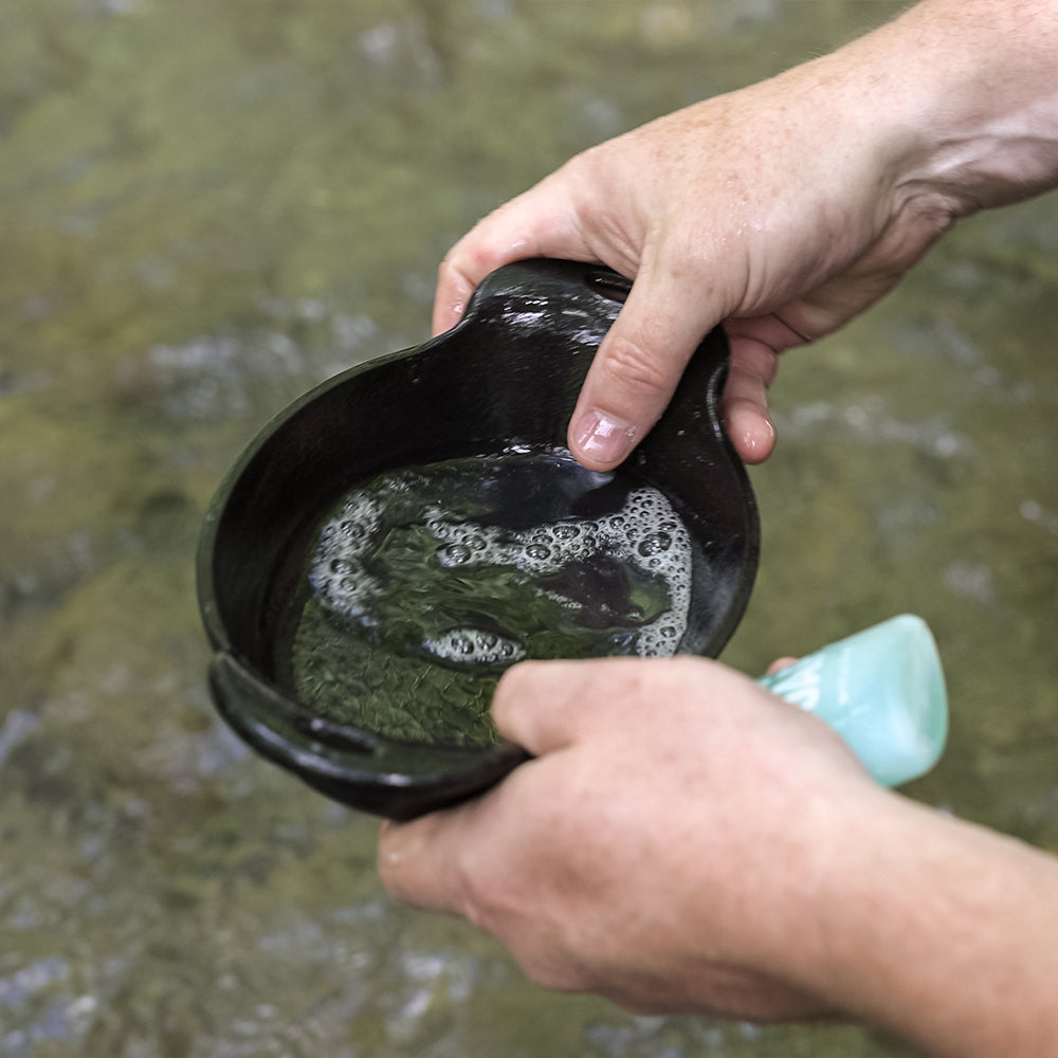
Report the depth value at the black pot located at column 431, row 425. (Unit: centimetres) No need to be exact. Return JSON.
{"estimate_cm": 48}
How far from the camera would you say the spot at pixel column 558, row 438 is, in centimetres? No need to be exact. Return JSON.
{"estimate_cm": 50}
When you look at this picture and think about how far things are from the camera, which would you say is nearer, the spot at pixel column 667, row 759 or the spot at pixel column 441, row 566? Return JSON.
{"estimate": "spot at pixel column 667, row 759"}
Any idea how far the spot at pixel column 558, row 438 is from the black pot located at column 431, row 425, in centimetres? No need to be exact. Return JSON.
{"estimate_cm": 4}
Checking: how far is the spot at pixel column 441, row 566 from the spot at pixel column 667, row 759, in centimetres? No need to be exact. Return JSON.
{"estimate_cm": 13}
